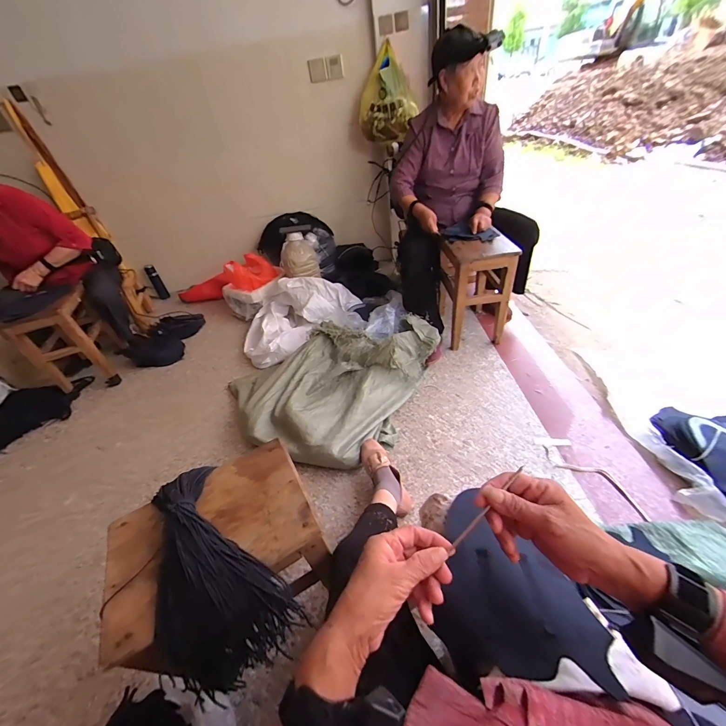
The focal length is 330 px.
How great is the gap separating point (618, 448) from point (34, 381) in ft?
8.205

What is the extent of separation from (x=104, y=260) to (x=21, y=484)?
1084mm

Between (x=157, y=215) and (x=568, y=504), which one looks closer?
(x=568, y=504)

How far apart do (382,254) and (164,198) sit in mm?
1498

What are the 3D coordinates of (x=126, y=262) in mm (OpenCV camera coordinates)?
(-1661, -704, 2303)

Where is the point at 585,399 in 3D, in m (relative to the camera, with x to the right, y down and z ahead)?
(0.860, 0.140, 1.269)

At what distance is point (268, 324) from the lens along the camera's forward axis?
1.584 metres

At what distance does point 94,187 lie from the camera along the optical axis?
1.988 metres

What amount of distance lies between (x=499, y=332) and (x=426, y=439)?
65.7 centimetres

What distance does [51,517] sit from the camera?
104.2 cm

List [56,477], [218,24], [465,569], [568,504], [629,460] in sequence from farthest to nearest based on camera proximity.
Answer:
1. [218,24]
2. [56,477]
3. [629,460]
4. [465,569]
5. [568,504]

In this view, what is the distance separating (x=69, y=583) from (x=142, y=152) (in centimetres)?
223.6

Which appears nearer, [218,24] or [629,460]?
[629,460]

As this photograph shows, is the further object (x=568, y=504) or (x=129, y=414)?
(x=129, y=414)

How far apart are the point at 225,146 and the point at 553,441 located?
2.421m

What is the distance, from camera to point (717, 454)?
900 millimetres

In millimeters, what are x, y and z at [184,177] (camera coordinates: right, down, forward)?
(-1172, -1215, 2150)

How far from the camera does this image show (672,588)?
28.8cm

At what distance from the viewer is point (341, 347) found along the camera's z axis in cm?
129.7

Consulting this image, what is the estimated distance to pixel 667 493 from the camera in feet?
3.024

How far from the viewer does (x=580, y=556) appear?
1.010 ft

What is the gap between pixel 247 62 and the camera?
1802 millimetres

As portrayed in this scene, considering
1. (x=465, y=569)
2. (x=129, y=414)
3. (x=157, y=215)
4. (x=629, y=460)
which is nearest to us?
(x=465, y=569)
